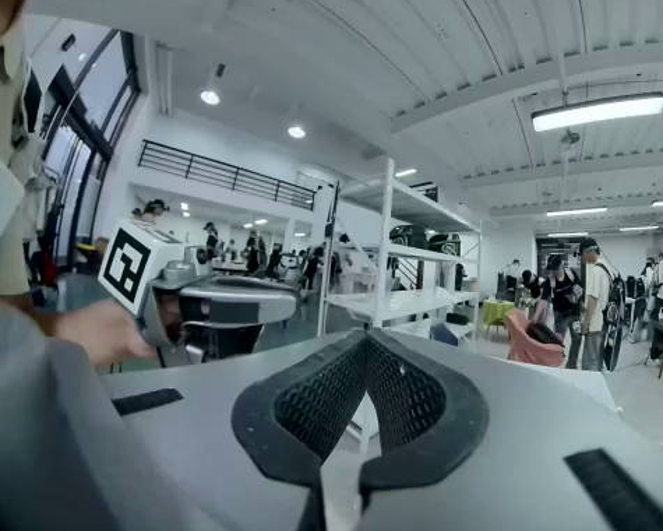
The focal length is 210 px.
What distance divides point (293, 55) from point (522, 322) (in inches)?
145.99

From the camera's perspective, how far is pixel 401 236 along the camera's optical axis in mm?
1913

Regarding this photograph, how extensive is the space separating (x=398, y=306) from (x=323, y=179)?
771.6cm

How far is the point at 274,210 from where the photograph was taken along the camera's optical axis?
297.93 inches

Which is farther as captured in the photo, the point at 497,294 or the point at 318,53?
the point at 497,294

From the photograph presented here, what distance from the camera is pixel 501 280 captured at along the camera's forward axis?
15.688 feet

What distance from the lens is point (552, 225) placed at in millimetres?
3979

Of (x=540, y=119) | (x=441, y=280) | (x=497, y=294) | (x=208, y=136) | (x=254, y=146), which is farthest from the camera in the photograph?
(x=254, y=146)

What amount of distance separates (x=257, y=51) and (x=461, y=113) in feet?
6.301

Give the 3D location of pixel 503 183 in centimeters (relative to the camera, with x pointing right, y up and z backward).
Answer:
(266.7, 120.5, -246.5)

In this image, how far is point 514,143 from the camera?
1.731 meters

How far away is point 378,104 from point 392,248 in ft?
5.303

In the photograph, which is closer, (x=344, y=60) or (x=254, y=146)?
(x=344, y=60)

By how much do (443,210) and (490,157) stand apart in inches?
65.22

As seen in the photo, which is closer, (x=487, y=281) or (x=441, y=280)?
(x=441, y=280)

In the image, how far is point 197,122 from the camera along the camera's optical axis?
545.7 centimetres

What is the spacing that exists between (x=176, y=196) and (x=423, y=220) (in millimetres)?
7671

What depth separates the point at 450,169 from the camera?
9.165ft

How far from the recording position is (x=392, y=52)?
3.572 feet

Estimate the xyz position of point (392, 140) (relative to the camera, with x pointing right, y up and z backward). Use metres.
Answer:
(0.687, 1.439, -2.089)

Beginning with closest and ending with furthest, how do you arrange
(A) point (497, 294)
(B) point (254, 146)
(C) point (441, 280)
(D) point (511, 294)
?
(C) point (441, 280), (D) point (511, 294), (A) point (497, 294), (B) point (254, 146)

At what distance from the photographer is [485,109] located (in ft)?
4.605

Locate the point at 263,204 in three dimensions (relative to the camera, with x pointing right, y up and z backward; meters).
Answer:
(-2.512, 2.123, -7.341)
